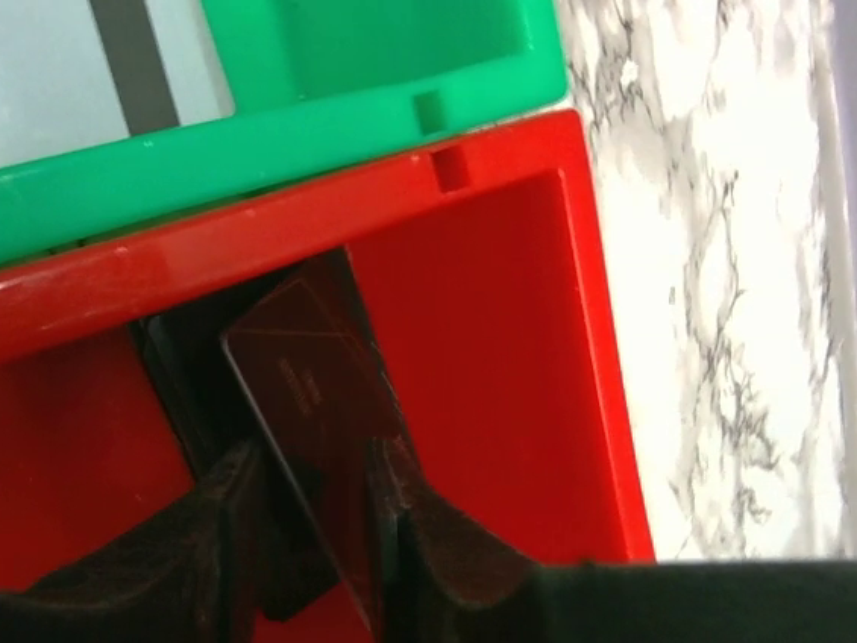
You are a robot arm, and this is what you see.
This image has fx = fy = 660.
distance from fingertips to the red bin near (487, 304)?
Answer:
5.0cm
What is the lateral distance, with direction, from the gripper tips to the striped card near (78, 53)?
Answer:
left 5.2cm
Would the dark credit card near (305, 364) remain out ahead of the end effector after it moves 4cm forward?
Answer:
nope
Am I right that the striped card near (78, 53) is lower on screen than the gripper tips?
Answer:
nope
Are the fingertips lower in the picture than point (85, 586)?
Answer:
nope
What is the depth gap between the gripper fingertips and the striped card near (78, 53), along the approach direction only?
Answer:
6.6cm
